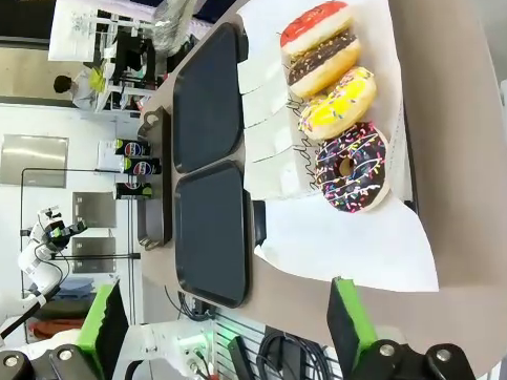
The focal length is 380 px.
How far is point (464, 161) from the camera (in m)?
0.276
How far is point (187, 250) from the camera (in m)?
0.793
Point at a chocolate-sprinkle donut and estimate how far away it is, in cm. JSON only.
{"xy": [355, 191], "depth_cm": 34.0}
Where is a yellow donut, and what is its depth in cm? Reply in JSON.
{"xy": [332, 113], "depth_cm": 34.3}
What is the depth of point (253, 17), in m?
0.565
